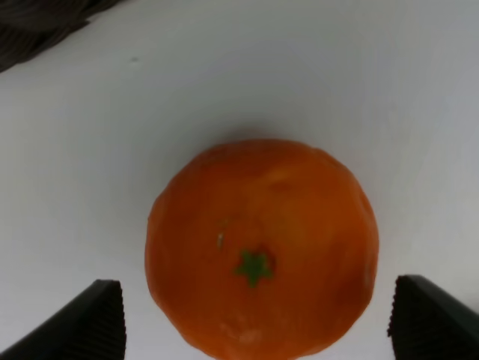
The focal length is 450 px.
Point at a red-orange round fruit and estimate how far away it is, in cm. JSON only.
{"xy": [262, 255], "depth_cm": 13.5}
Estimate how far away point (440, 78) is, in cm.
17.1
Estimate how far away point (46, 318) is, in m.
0.193
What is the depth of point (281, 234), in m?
0.134
